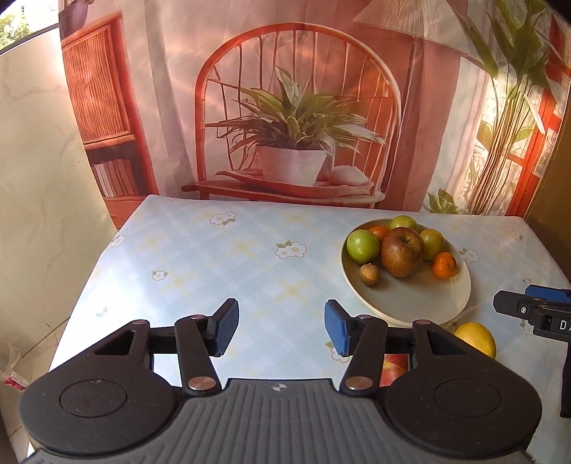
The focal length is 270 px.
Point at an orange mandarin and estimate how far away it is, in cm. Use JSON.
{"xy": [444, 265], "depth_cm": 31.6}
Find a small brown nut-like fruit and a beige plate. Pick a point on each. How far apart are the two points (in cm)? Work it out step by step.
Small brown nut-like fruit: at (369, 273), depth ~ 31.8 cm
Beige plate: at (414, 303), depth ~ 30.5 cm
Difference in the image plane ~ 7.3 cm
Depth difference = 31.8 - 30.5 = 1.3 cm
Total distance = sqrt(difference in the image plane**2 + depth difference**2) = sqrt(7.3**2 + 1.3**2) = 7.4 cm
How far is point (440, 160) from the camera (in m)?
0.498
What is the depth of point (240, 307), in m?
0.314
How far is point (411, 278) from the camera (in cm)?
33.6
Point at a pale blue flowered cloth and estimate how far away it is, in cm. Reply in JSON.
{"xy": [221, 257], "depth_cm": 37.8}
